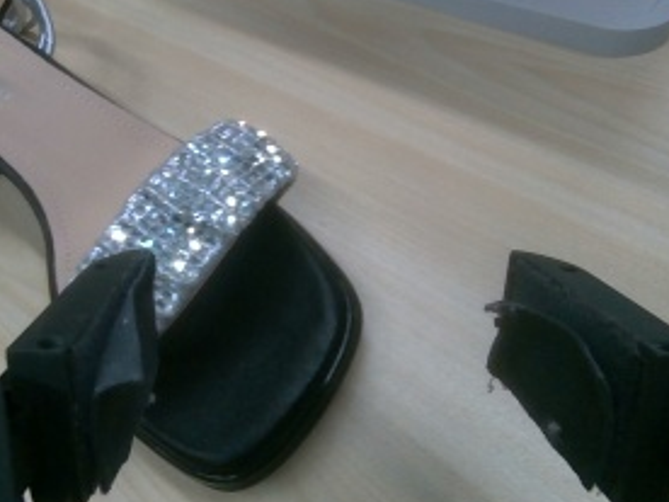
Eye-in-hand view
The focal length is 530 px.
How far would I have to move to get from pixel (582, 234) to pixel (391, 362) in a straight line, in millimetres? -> Around 77 millimetres.
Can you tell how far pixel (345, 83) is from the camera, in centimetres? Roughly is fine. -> Around 23 centimetres.
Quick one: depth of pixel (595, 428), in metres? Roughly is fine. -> About 0.08 metres.
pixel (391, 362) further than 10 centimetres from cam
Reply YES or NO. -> YES
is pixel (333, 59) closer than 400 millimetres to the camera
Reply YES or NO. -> YES
